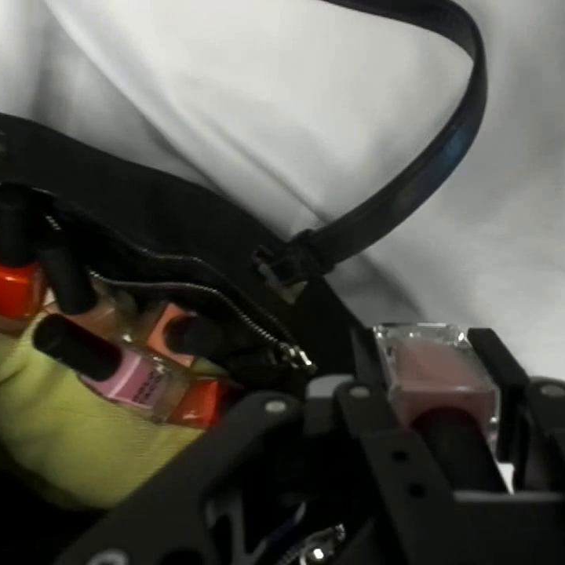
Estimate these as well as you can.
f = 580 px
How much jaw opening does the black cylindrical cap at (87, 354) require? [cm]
1.7 centimeters
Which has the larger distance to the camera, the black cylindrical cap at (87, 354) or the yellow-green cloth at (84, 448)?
the yellow-green cloth
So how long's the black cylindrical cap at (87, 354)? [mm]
38 millimeters
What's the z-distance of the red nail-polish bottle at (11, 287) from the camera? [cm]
25.9 centimeters
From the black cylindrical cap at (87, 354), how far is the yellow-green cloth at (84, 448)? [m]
0.071 meters
